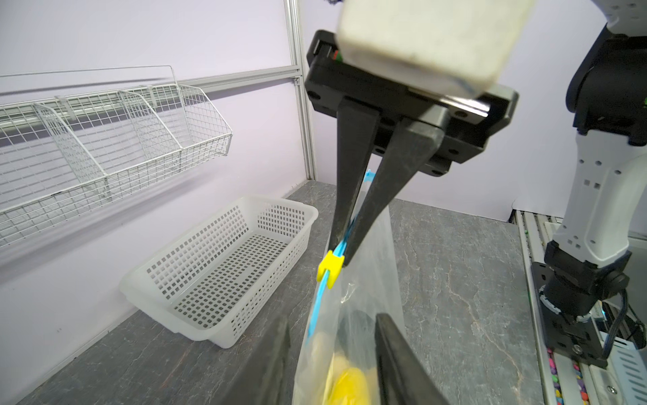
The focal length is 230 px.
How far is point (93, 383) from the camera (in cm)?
38.1
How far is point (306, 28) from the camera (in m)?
0.76
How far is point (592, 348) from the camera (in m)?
0.36
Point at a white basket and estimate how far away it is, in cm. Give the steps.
Pixel: (203, 287)
Endpoints: (166, 327), (264, 197)
Apparent size = sqrt((264 - 166)**2 + (327 - 197)**2) = 163 px
Physical size ~ 36.1 cm
Distance = focal length * physical size / apparent size = 230 * 36.1 / 163 = 50.9 cm
